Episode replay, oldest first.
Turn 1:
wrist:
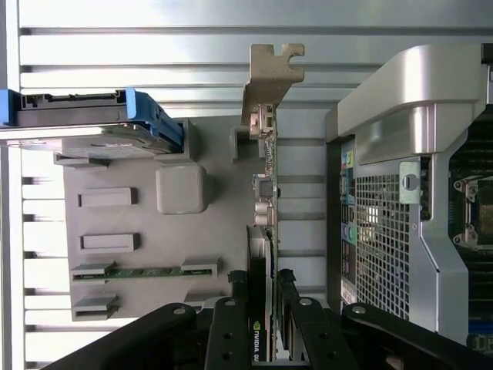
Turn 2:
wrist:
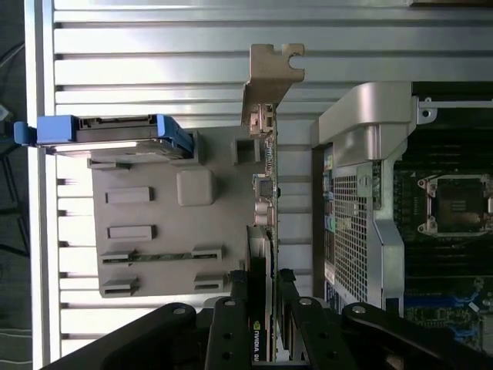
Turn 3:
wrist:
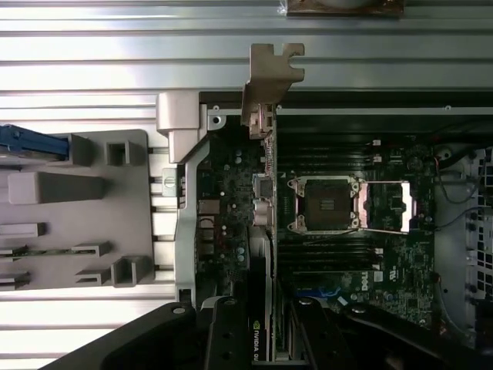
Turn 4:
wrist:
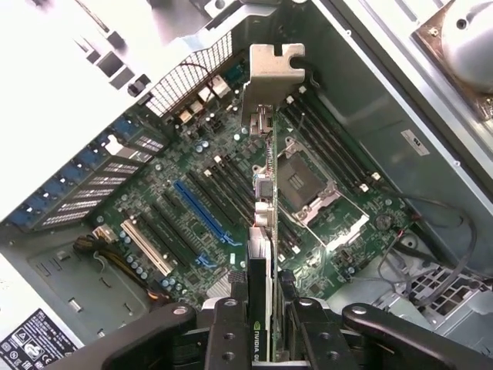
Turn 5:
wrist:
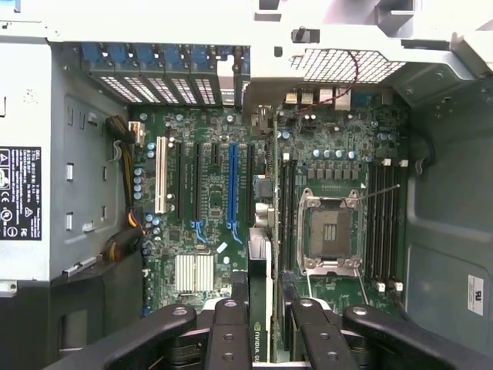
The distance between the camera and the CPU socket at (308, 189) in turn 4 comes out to 388 millimeters.
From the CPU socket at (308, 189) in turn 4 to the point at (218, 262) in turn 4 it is 148 millimeters.
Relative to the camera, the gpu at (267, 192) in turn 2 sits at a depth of 161 millimeters.
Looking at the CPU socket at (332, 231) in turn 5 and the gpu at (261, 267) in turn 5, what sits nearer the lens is the gpu.
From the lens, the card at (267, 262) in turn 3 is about 144 millimeters away.
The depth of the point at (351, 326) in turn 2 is 100 millimeters.
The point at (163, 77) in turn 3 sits 406 millimeters from the camera.
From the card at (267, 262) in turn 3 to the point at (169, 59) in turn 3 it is 355 millimeters.
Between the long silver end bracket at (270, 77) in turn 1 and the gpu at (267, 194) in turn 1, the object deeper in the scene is the gpu.
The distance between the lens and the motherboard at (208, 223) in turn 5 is 352 millimeters.
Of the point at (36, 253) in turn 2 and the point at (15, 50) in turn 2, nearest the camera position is the point at (36, 253) in turn 2.
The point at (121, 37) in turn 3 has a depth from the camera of 406 millimeters.
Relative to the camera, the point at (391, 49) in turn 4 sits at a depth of 412 millimeters.
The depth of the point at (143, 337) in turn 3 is 85 millimeters.
